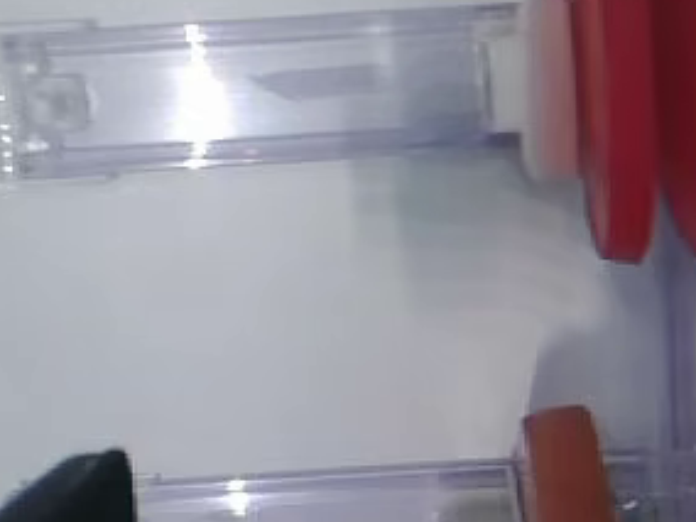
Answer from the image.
In terms of depth, which comes first from the camera: the spot at (x=72, y=408) or the spot at (x=621, y=106)?
The spot at (x=621, y=106), by the look of it.
In terms of depth, which comes first from the camera: the spot at (x=47, y=515) or the spot at (x=447, y=15)?
The spot at (x=47, y=515), by the look of it.
Depth estimate for the spot at (x=278, y=395), please. (in centimetres)
It's about 30.8 cm away.
Guess how far the spot at (x=461, y=383) is from the lens. (in centimetres)
Around 30.3 cm.
Report the depth value at the spot at (x=280, y=378). (in centimetres)
Around 30.6 cm.
